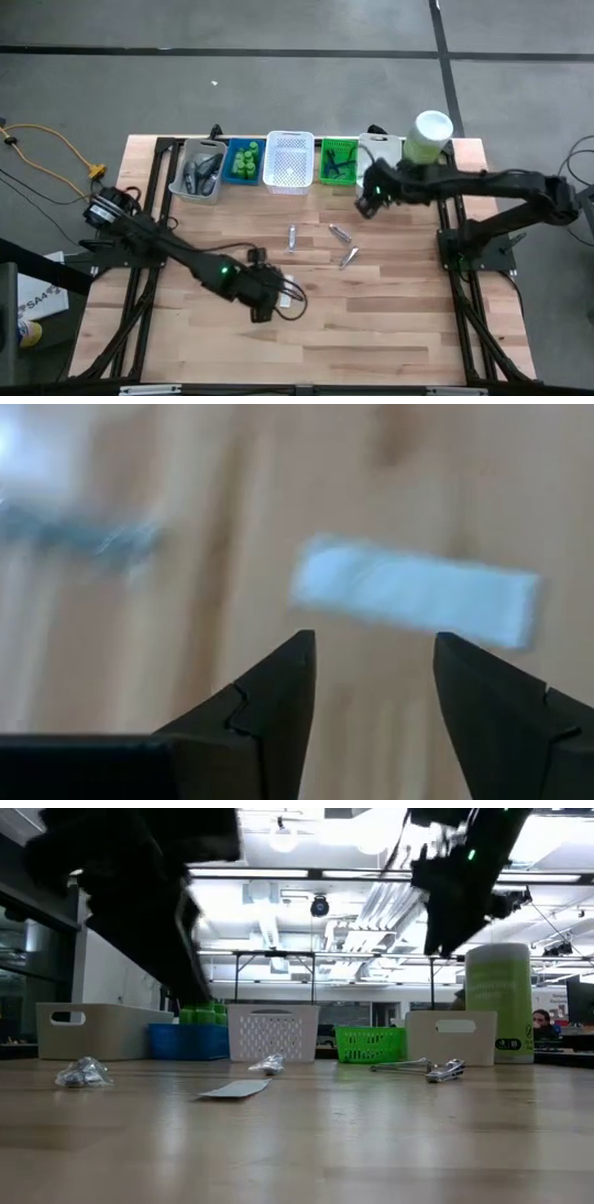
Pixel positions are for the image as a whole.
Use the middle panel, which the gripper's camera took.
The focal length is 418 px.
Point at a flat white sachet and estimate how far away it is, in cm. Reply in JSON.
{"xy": [416, 592], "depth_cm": 16.7}
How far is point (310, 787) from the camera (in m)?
0.16
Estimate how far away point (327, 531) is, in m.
0.18
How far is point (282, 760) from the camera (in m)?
0.07
